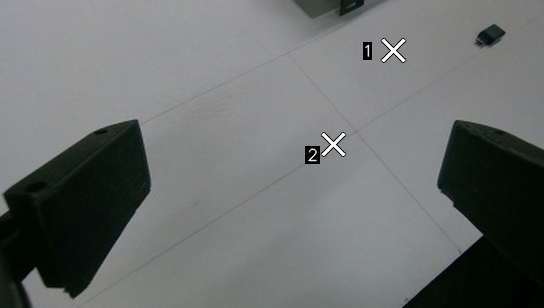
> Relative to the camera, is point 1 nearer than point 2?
No
